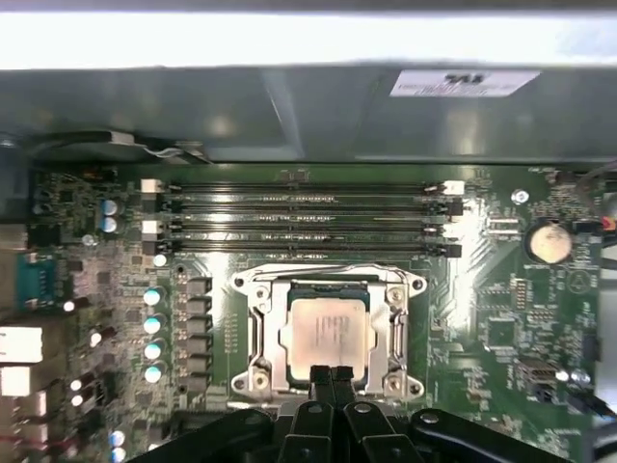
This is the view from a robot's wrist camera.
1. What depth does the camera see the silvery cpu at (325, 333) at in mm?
196
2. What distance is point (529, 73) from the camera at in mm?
82
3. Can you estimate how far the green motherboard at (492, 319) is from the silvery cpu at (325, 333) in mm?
89
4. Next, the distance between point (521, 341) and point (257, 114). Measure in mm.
179
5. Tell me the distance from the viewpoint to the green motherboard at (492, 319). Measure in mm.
201
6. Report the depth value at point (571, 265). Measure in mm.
198
